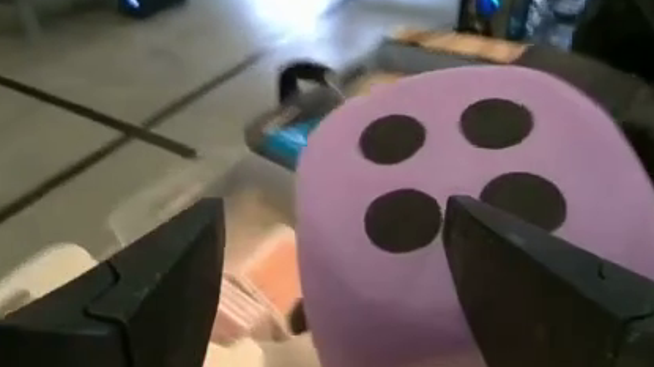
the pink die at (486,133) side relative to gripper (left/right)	right
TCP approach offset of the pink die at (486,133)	3 cm
